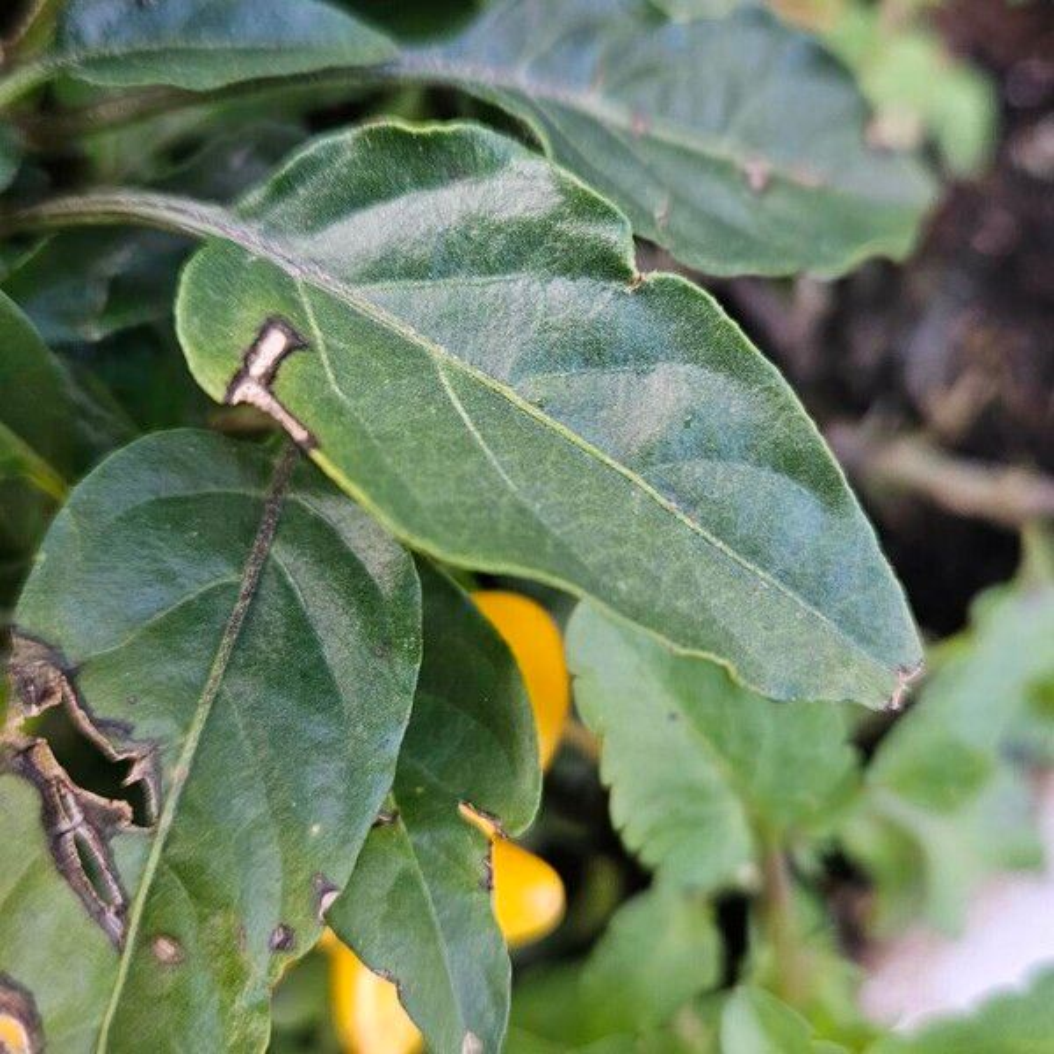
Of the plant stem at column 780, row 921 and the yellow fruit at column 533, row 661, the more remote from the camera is the plant stem.
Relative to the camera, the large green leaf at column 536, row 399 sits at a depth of 142 mm.
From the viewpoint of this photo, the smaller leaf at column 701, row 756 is 204 mm away.
